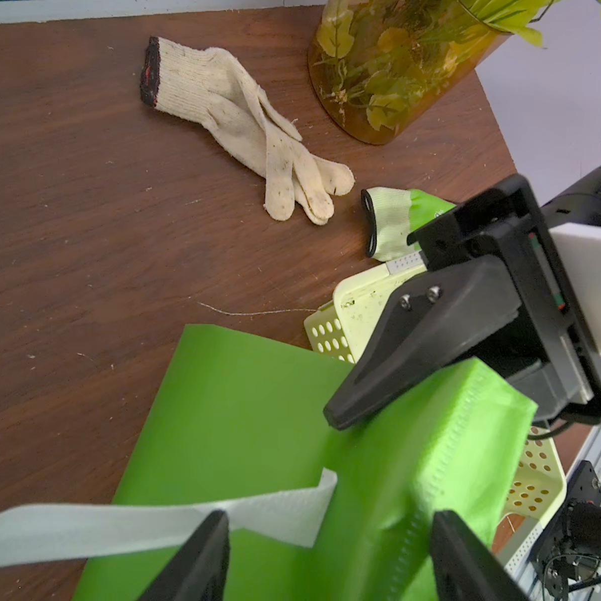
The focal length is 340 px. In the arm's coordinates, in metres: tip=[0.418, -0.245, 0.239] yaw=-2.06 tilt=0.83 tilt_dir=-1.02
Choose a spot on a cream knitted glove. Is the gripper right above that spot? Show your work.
Cream knitted glove: at (240, 119)
Where the gripper would land: (296, 497)
Error right in the picture ≈ 0.011 m, ignoring height (the point only appears left of the landing spot because of the viewpoint)
Error up in the picture ≈ 0.280 m
Picture right, in the arm's axes = (cos(yaw), sin(yaw)) = (cos(-2.06), sin(-2.06)) = (-0.470, -0.883)
Picture up, in the arm's axes = (-sin(yaw), cos(yaw)) = (0.883, -0.470)
Move = error right × picture right + error up × picture up = 0.011 × (-0.470, -0.883) + 0.280 × (0.883, -0.470) = (0.242, -0.141) m
New position = tip + move = (0.418, -0.245) + (0.242, -0.141) = (0.660, -0.386) m
Length of the move = √(0.242² + (-0.141)²) = 0.280 m
Lined up (within 0.02 m)? 0.280 ≥ 0.02, so no
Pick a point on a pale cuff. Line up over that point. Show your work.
Pale cuff: at (395, 218)
Where the gripper would land: (296, 497)
Error right in the picture ≈ 0.199 m
Error up in the picture ≈ 0.231 m
Picture right, in the arm's axes = (cos(yaw), sin(yaw)) = (cos(-2.06), sin(-2.06)) = (-0.470, -0.883)
Picture up, in the arm's axes = (-sin(yaw), cos(yaw)) = (0.883, -0.470)
Move = error right × picture right + error up × picture up = 0.199 × (-0.470, -0.883) + 0.231 × (0.883, -0.470) = (0.110, -0.284) m
New position = tip + move = (0.418, -0.245) + (0.110, -0.284) = (0.528, -0.529) m
Length of the move = √(0.110² + (-0.284)²) = 0.305 m
Already lined up (within 0.02 m)? 0.305 ≥ 0.02, so no
